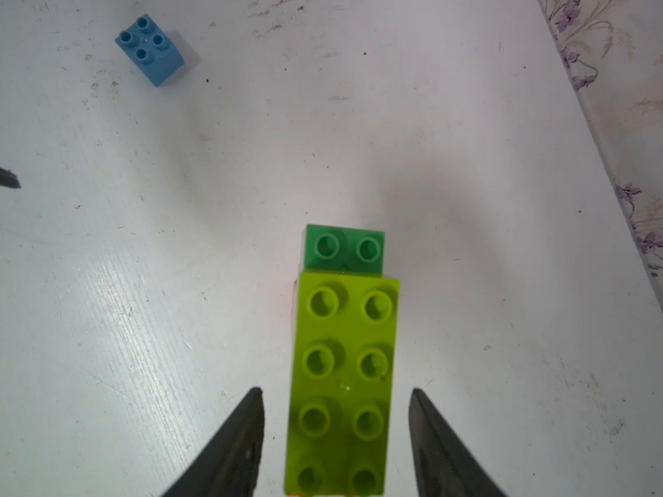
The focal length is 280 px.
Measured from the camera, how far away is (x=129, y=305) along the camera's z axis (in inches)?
8.86

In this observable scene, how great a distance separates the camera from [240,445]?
76 mm

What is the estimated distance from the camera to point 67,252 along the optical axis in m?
0.221

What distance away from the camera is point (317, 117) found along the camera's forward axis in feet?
0.815

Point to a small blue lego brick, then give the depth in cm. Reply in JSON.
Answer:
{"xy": [149, 50], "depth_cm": 21.5}

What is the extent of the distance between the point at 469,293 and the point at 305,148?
7.67 inches

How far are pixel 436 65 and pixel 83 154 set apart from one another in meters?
0.317

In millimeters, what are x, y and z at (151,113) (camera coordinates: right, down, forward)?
(-150, -105, 231)

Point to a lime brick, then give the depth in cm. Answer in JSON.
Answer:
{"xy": [343, 370], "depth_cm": 8.6}

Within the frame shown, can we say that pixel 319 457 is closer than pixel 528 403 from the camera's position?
Yes

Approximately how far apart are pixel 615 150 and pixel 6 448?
603 mm

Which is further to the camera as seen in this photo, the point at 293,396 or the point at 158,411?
the point at 158,411

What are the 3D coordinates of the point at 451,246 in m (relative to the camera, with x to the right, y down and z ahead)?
(0.112, -0.002, 0.260)

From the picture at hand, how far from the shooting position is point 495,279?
0.265m

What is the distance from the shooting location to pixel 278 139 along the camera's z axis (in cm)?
24.4

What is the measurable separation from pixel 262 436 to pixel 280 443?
0.553 feet

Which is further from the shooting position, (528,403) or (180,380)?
(528,403)

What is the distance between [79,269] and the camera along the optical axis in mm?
221

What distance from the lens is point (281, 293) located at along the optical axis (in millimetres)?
240
